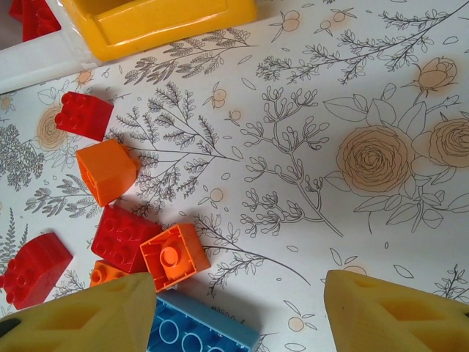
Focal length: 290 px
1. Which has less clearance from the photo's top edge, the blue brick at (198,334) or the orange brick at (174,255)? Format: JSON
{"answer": "the orange brick"}
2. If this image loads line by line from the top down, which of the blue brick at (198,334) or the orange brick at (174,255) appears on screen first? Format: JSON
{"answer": "the orange brick"}
